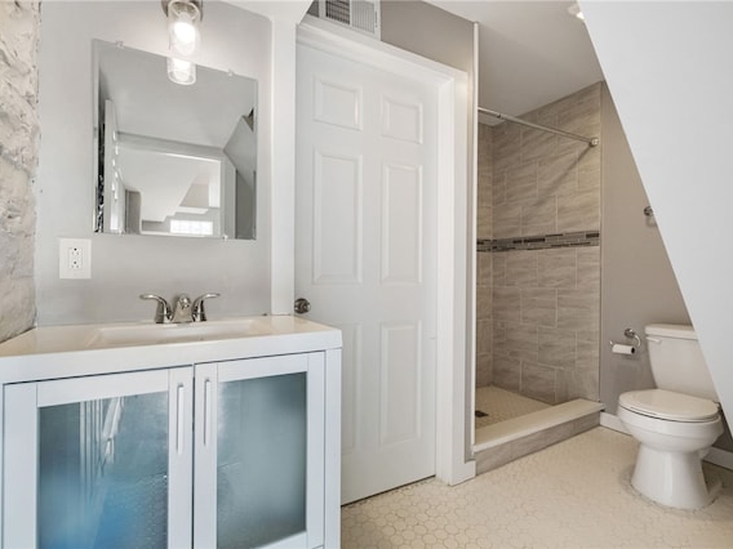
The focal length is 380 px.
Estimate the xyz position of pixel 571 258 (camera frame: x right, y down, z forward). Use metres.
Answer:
(1.53, -0.12, 2.92)

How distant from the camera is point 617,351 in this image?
2.57 metres

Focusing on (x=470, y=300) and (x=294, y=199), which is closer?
(x=294, y=199)

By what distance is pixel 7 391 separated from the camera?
76 centimetres

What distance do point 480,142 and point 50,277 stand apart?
3320 mm

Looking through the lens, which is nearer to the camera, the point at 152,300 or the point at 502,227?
the point at 152,300

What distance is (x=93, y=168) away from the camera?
3.99 ft

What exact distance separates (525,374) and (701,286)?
2268 millimetres

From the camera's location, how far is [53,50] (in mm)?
1160

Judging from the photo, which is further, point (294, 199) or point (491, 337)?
point (491, 337)

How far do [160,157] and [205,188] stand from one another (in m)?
0.18

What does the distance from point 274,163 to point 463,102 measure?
3.68 feet

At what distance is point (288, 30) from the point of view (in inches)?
59.4

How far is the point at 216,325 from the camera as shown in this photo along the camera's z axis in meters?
1.27

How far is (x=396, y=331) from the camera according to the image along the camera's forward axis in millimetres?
1929

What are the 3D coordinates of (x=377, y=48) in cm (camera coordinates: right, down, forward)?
(5, -104, 174)

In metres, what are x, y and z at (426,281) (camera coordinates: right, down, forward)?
(0.31, 0.04, 2.03)

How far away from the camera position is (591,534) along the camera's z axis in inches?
63.4

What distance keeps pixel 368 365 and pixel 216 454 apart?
3.16ft

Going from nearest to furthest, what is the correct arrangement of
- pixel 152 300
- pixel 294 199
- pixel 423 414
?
pixel 152 300
pixel 294 199
pixel 423 414

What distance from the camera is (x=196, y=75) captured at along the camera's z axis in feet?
4.52

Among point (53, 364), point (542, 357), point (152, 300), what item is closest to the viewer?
point (53, 364)

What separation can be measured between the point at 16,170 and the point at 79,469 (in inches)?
31.8
